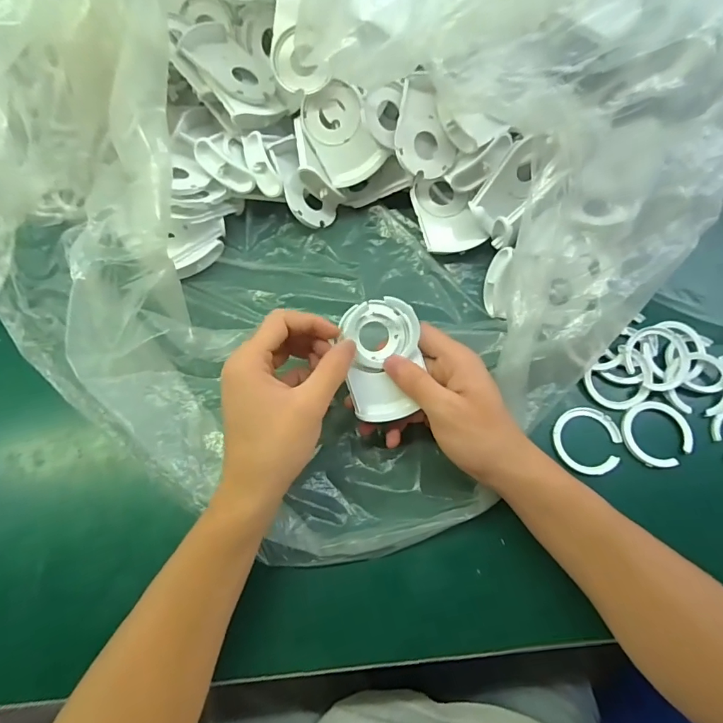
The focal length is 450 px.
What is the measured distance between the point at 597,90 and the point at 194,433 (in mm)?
431

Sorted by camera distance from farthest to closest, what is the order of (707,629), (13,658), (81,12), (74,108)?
(74,108) → (81,12) → (13,658) → (707,629)

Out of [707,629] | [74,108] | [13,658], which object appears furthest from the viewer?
[74,108]

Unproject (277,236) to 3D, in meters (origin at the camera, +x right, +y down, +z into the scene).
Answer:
(-0.081, -0.119, 0.432)

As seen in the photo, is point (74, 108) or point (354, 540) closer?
point (354, 540)

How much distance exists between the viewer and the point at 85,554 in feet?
1.078

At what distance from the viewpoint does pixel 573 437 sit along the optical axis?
353 millimetres

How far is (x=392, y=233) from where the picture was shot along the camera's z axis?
16.66 inches

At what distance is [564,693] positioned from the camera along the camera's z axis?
1.469 ft

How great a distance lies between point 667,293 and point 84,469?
511 millimetres

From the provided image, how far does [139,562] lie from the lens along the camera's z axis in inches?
13.16

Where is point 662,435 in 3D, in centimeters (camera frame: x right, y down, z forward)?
(23.6, 5.8, 35.4)

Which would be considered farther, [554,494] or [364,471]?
[364,471]

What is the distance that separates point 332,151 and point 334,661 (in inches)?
15.96

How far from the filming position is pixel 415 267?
0.408 m

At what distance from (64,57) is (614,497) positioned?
554 mm

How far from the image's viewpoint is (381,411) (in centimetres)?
32.3

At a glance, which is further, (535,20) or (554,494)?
(535,20)

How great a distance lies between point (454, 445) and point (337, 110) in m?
0.301

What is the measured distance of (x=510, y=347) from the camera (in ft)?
1.138

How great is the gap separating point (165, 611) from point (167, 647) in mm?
19

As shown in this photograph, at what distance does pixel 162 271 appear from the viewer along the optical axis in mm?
344

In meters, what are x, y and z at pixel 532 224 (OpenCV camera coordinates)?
(0.132, -0.106, 0.351)
